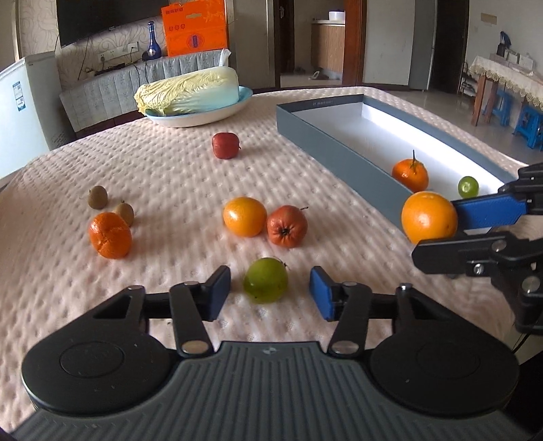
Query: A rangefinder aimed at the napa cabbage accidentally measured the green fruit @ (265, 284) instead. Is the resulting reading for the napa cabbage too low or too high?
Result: too low
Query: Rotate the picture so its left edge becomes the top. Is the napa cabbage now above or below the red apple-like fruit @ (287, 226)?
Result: above
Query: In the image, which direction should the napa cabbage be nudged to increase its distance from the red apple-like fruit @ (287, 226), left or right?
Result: left
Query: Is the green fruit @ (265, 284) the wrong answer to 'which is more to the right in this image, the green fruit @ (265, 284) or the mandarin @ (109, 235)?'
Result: no
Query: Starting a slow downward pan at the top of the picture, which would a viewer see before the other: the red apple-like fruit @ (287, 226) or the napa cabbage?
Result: the napa cabbage
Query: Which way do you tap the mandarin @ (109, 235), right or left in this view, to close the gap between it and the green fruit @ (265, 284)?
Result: right
